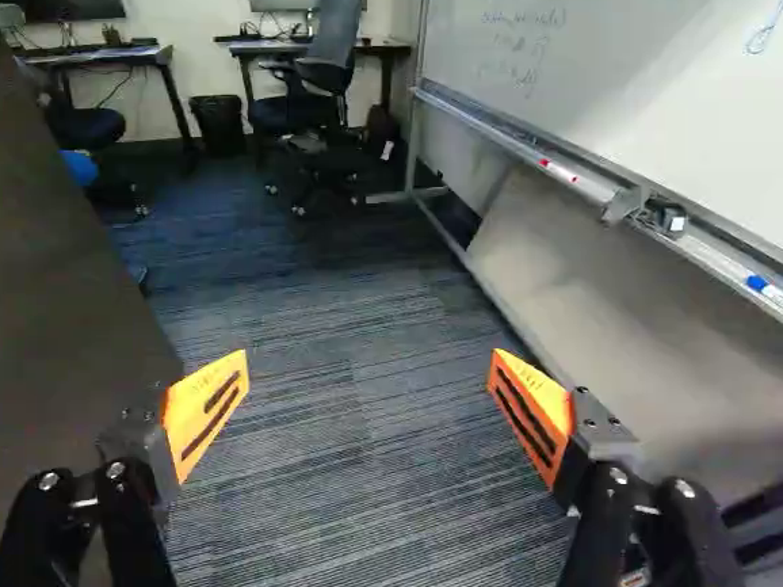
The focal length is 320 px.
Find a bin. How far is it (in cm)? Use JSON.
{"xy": [217, 125], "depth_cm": 253.3}
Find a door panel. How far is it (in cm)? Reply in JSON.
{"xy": [26, 259], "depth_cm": 50.7}
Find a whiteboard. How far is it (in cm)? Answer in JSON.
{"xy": [621, 69], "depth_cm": 68.7}
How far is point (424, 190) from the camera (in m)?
2.016
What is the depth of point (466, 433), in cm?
101.3
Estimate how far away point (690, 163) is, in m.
0.602
